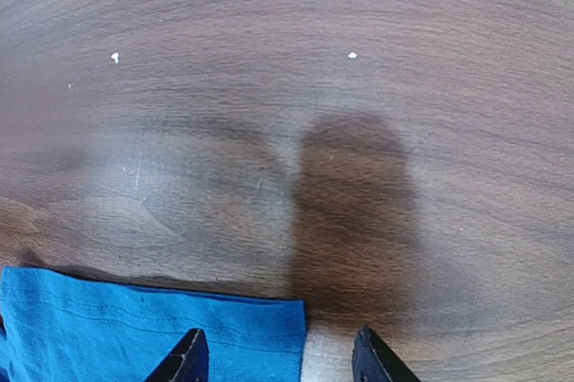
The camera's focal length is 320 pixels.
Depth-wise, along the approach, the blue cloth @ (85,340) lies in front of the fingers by 1.8 centimetres.
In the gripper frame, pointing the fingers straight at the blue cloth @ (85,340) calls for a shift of 9.4 centimetres left and 3.6 centimetres down.
